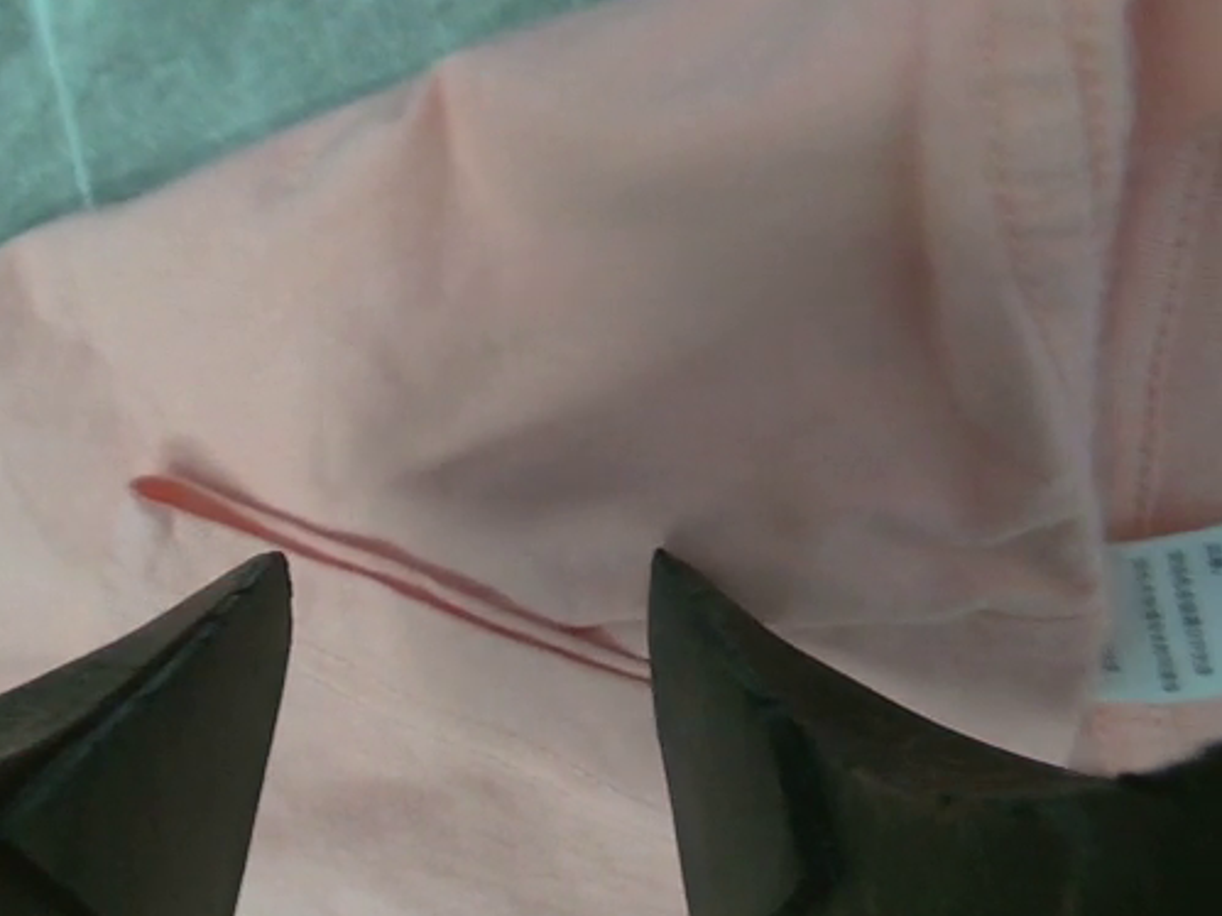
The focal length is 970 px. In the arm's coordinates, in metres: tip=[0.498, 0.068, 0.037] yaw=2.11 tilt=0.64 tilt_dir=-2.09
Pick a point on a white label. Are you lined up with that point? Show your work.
White label: pixel (1184, 591)
Where the gripper would land if lowered vertically: (494, 546)
Gap right in the picture: about 0.099 m
Gap up in the picture: about 0.006 m, after correcting for the viewing angle (in raw pixels, the point is below the landing spot)
Picture right, in the arm's axes = (cos(yaw), sin(yaw)) = (cos(2.11), sin(2.11)) = (-0.513, 0.858)
Picture up, in the arm's axes = (-sin(yaw), cos(yaw)) = (-0.858, -0.513)
Move = gap right * picture right + gap up * picture up = 0.099 * (-0.513, 0.858) + 0.006 * (-0.858, -0.513) = (-0.056, 0.082) m
Goal = tip + move = (0.498, 0.068) + (-0.056, 0.082) = (0.442, 0.150) m
Distance to move = sqrt((-0.056)^2 + 0.082^2) = 0.099 m
Lined up (within 0.02 m)? 0.099 >= 0.02, so no
